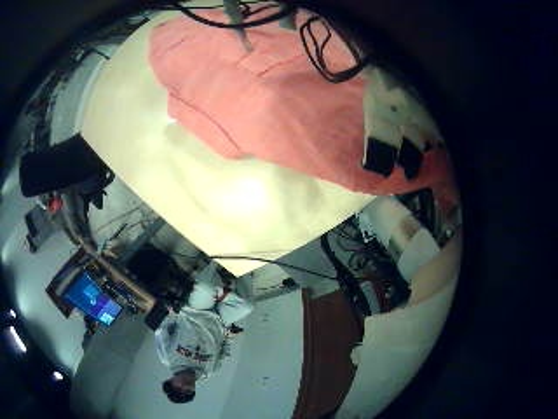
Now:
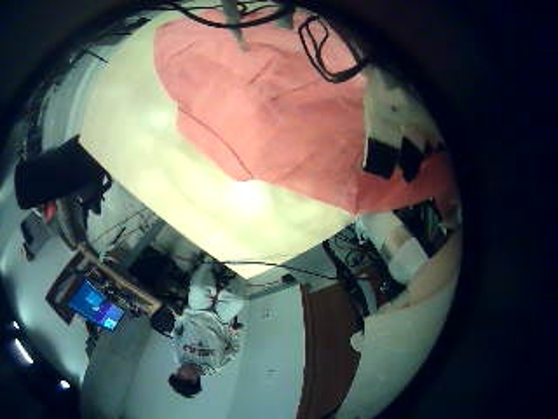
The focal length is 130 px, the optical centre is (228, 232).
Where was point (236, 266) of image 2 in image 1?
[226, 261]
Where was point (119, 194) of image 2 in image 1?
[121, 190]
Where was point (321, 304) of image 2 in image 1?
[322, 311]
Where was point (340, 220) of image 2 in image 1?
[342, 210]
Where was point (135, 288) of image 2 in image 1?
[132, 285]
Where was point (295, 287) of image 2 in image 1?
[296, 292]
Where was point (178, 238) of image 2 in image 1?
[179, 237]
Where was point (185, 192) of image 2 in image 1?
[173, 178]
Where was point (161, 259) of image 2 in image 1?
[162, 258]
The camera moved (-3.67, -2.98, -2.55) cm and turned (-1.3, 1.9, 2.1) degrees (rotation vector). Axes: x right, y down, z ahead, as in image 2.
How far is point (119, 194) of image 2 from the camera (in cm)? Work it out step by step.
Same point in image 1: (121, 190)
Lens distortion: too large to triangulate
Depth by eye ≈ 120.4 cm
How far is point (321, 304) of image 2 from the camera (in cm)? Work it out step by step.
Same point in image 1: (322, 311)
Lens distortion: too large to triangulate
Depth by eye ≈ 116.5 cm
